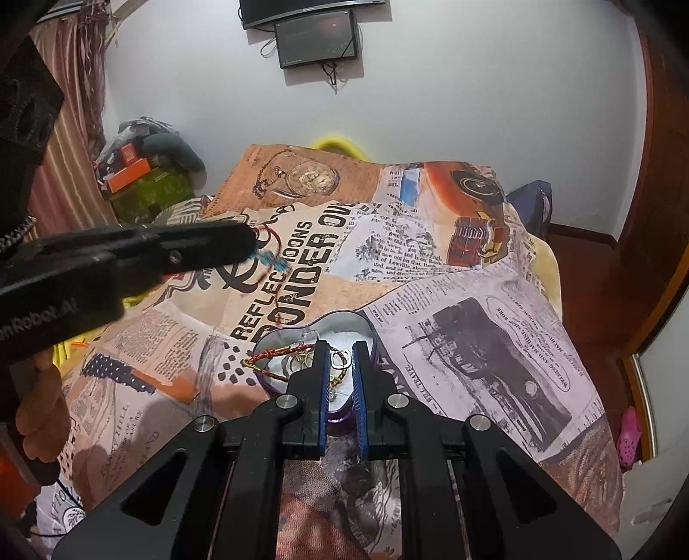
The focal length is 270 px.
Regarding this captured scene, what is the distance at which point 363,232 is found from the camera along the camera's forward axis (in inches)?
14.50

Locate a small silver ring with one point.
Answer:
(340, 360)

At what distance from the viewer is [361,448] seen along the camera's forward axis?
6.9 cm

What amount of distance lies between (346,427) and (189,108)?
1864mm

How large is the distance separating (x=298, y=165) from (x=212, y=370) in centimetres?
55.7

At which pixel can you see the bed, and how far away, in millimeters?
(474,310), 243 millimeters

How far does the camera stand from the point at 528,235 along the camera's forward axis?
1.382 feet

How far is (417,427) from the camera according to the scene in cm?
6.6

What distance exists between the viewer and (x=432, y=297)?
0.268 meters

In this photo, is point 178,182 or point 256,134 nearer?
point 256,134

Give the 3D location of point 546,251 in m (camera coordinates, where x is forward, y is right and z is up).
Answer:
(0.385, 0.398, 0.063)

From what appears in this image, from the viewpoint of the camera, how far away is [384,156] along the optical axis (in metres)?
1.299

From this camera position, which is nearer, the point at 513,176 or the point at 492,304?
the point at 492,304

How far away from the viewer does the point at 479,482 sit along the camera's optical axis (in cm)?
4.4

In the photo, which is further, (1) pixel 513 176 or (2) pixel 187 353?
(1) pixel 513 176

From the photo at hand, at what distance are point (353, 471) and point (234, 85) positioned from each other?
5.572 ft

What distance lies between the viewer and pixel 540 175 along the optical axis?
1101 mm

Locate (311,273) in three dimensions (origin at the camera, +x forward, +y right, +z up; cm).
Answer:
(32.8, -3.0, 1.5)

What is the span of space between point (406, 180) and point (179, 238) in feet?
2.263
